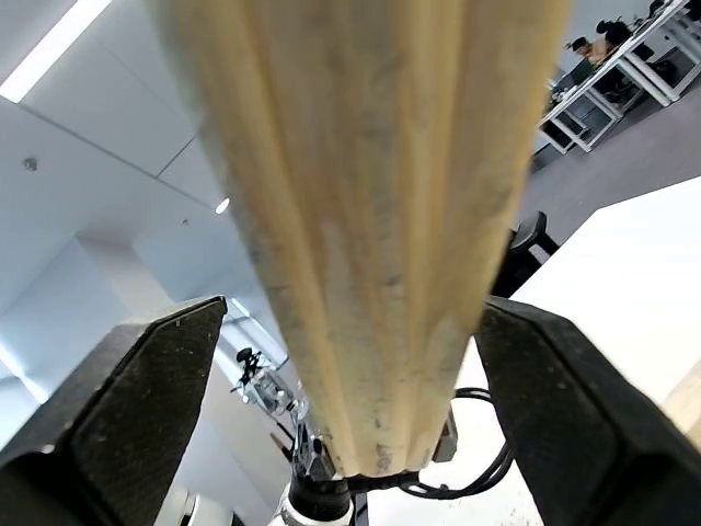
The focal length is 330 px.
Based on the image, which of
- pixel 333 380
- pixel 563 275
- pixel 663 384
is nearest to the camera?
pixel 333 380

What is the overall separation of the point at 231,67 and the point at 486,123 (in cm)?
3.5

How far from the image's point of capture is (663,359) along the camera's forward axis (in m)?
0.309

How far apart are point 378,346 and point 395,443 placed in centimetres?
5.4

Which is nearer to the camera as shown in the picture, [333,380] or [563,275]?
[333,380]

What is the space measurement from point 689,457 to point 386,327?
0.162 feet

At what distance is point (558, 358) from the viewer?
0.200 ft

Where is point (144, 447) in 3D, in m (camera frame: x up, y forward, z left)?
(-0.030, 0.061, 0.037)

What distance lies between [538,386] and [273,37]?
0.071m

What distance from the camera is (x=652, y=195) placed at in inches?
21.41

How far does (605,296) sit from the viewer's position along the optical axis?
1.488 feet

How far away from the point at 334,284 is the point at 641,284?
504 mm

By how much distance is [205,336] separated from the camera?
8.6 cm

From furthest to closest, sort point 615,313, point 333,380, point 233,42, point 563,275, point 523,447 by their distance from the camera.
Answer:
point 563,275 → point 615,313 → point 333,380 → point 523,447 → point 233,42

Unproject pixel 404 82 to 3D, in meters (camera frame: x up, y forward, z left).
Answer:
(0.025, 0.042, -0.007)

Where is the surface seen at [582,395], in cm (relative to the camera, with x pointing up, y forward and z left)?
(-1.8, 5.5, -3.9)

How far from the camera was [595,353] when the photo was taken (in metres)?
0.061

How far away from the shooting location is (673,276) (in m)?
0.378

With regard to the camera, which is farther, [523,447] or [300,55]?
[523,447]

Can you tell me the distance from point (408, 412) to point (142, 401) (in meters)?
0.070

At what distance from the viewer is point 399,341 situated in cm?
7.6

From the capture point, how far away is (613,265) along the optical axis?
0.490 metres

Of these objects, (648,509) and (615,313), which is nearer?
(648,509)
